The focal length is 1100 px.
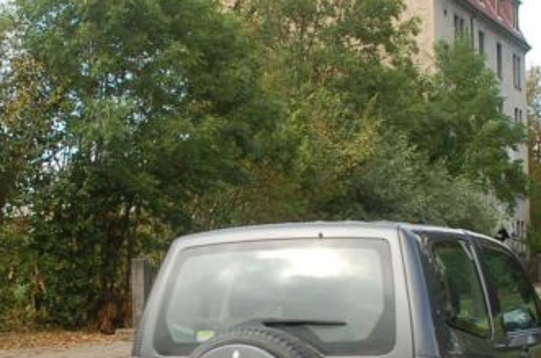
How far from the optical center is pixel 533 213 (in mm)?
70484

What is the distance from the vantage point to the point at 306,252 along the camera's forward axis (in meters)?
5.27

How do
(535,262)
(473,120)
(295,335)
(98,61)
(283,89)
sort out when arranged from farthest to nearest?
(535,262) → (473,120) → (283,89) → (98,61) → (295,335)

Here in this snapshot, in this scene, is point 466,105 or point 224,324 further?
point 466,105

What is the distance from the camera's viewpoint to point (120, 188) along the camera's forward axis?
20507 millimetres

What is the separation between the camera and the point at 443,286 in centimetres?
526

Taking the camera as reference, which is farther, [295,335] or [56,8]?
[56,8]

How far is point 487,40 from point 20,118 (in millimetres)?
45453

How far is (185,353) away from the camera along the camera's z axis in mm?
5226

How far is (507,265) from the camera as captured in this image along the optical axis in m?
6.73

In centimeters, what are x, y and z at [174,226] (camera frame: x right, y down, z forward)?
(-191, 94, 2169)

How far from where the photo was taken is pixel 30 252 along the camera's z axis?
65.5ft

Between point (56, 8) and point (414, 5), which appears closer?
point (56, 8)

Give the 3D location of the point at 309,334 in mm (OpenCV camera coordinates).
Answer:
(182, 720, 5057)

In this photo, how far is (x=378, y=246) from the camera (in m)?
5.19

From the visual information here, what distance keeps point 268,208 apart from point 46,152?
7.18 meters

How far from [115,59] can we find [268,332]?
15.7 metres

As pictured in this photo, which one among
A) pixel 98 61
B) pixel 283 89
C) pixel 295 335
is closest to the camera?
pixel 295 335

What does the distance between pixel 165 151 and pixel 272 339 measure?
1537 cm

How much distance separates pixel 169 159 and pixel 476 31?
41.4 meters

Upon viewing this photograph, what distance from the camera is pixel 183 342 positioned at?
5275 mm

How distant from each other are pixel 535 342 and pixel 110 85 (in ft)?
49.4

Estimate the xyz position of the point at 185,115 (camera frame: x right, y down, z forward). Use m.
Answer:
(-1.63, -1.21, 21.03)
